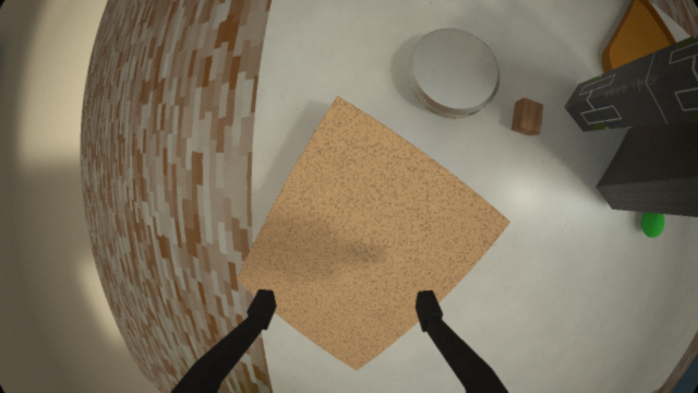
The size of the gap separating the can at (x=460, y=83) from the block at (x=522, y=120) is 28 millimeters.
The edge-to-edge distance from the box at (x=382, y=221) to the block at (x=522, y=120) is 76 millimeters.
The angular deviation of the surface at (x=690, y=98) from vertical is 0 degrees.
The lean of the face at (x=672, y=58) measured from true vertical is 0 degrees.
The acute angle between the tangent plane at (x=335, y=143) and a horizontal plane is 0 degrees.
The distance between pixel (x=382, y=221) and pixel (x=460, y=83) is 135 millimeters.
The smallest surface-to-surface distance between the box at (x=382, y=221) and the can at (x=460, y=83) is 40 millimeters.
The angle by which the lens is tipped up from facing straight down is 18 degrees.
